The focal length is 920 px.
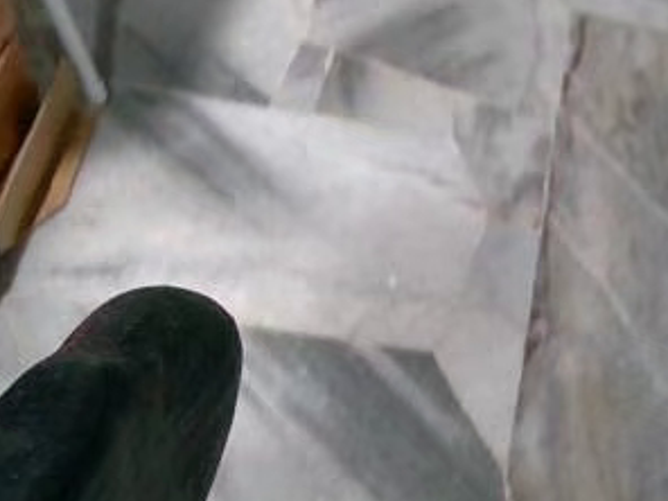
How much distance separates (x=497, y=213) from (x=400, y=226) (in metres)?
0.13

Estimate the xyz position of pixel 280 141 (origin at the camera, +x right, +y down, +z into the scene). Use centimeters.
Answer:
(-6.1, -13.2, 113.7)

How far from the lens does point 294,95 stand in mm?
1188

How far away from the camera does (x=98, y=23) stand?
4.017ft

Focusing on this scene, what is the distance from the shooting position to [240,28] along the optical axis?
1252mm

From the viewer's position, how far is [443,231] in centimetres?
108.1

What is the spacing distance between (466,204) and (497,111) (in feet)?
0.57

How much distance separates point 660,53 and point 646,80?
72mm

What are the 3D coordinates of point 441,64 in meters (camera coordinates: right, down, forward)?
(0.149, -0.254, 1.260)

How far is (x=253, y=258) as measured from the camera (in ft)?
3.37

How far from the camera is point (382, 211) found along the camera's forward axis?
1.09 meters

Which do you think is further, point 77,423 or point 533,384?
point 533,384

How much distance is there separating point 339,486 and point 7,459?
84.2cm

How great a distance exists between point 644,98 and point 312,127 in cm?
48.5

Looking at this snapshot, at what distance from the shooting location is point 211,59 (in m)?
1.21

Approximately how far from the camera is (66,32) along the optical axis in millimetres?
1058

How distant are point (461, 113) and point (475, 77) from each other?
0.253 feet

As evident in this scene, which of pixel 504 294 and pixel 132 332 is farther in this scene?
pixel 504 294

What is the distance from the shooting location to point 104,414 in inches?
2.90

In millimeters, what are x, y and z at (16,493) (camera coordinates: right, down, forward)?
(-21, 16, 64)
